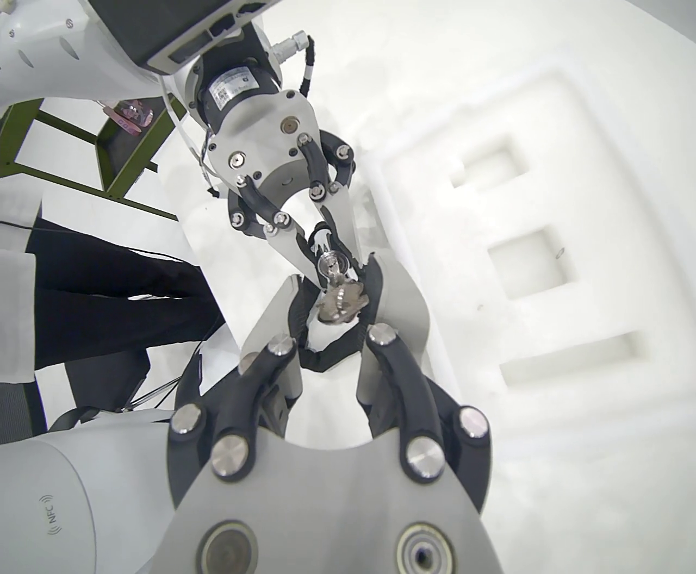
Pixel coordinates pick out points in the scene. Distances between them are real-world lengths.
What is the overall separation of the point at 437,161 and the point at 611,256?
0.16 metres

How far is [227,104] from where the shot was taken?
15.7 centimetres

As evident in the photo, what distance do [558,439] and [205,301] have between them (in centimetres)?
79.6

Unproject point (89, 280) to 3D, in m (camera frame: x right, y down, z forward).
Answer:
(-0.530, 0.011, 0.532)

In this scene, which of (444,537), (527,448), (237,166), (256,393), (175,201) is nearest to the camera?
(444,537)

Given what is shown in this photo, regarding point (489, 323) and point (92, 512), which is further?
point (92, 512)

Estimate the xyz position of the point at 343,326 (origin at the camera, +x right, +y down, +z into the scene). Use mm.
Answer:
(5, 61, 311)

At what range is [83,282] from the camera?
1.713 feet

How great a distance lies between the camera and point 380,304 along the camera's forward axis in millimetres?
91

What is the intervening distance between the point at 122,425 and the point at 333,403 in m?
0.32

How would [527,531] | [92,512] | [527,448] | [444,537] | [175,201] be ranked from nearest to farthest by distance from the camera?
[444,537] → [527,448] → [527,531] → [92,512] → [175,201]

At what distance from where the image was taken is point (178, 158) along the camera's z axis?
477 millimetres

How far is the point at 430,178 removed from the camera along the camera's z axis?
0.804 ft

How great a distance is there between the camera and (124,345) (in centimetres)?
57.9

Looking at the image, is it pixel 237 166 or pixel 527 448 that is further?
pixel 527 448

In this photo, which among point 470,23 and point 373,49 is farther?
point 373,49

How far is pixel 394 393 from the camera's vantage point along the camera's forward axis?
70 millimetres

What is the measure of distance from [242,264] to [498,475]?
1.292ft

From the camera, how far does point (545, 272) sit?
8.07 inches

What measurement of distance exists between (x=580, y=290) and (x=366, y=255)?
7.76 inches

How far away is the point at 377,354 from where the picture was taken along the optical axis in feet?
0.27

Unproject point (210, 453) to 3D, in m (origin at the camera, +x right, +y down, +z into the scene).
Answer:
(-0.033, 0.046, 0.065)

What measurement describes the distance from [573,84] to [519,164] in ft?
0.25
